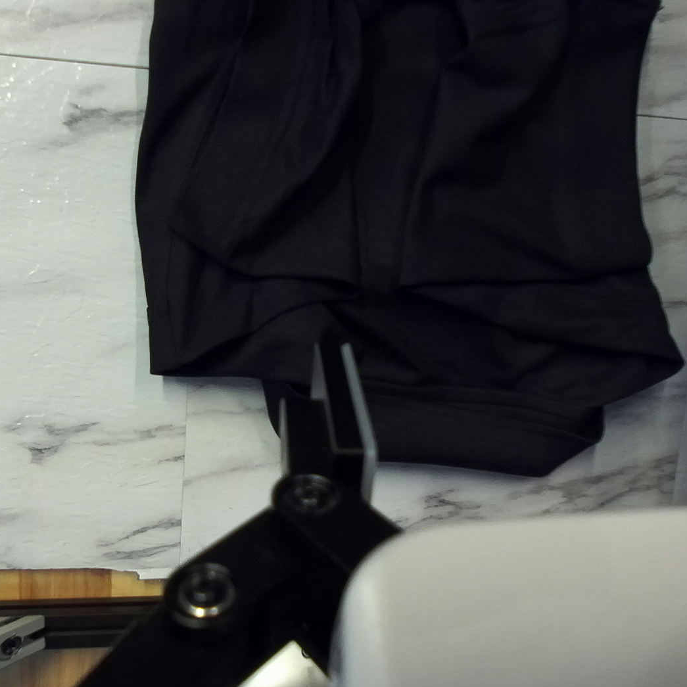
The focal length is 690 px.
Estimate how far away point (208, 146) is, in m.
0.36
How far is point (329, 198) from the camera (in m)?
0.38
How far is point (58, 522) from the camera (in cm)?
38.3
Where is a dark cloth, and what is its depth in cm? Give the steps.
Location: (390, 208)
Edge pixels: (140, 237), (648, 237)
Size in pixels = 648 - 140 = 508 px
Actual size ≈ 27.8 cm
Distance = focal length * actual size / size in pixels = 690 * 27.8 / 508 = 37.8 cm
